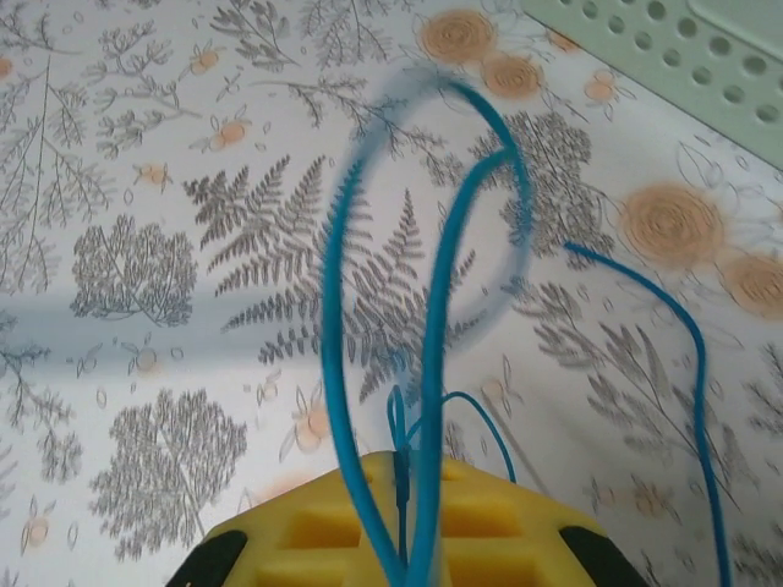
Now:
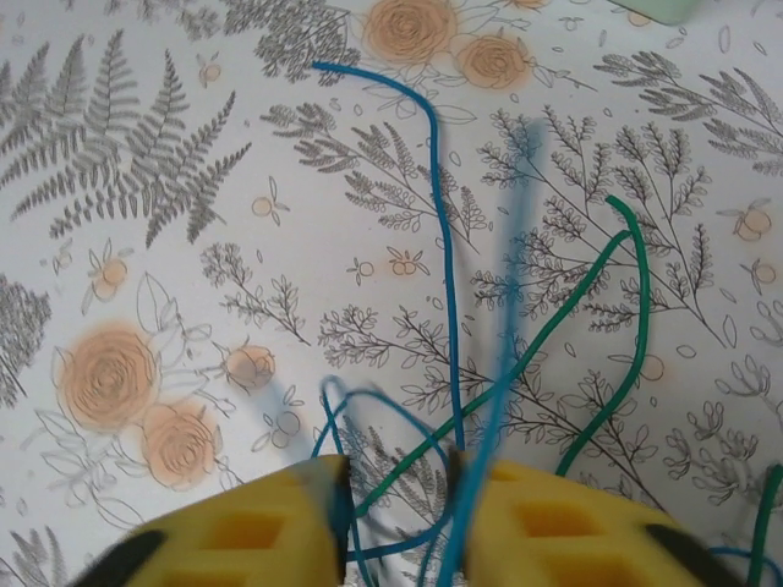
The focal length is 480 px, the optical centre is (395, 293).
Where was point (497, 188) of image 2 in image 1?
[766, 438]
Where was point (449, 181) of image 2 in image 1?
[709, 415]
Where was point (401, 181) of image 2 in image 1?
[653, 401]
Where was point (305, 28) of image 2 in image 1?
[556, 202]
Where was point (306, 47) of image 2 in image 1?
[556, 222]
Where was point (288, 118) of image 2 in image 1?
[529, 294]
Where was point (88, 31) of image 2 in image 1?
[330, 153]
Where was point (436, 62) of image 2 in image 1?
[698, 272]
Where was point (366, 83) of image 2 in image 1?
[619, 277]
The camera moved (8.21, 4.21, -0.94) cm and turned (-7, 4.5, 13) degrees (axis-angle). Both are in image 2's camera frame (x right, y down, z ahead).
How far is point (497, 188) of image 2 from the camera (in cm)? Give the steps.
Match in image 1: (766, 438)
Lens distortion: small
Without the rotation = (766, 438) rotated by (7, -4.5, -13) degrees = (718, 294)
Disparity in x = 718 - 497 = 221 px
Pixels from centre = 718 - 395 = 323 px
Depth = (focal length * move right - pixels from centre * move ahead) / disparity = (480 * 8.21 - 323 * (-0.94)) / 221 = (3940.8 - (-303.62)) / 221 = 4244.42 / 221 = 19.2 cm
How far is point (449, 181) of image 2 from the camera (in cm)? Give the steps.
Match in image 1: (709, 415)
Lens distortion: small
Without the rotation = (709, 415) rotated by (7, -4.5, -13) degrees = (666, 286)
Disparity in x = 666 - 449 = 217 px
Pixels from centre = 666 - 395 = 271 px
Depth = (focal length * move right - pixels from centre * move ahead) / disparity = (480 * 8.21 - 271 * (-0.94)) / 217 = (3940.8 - (-254.74)) / 217 = 4195.54 / 217 = 19.3 cm
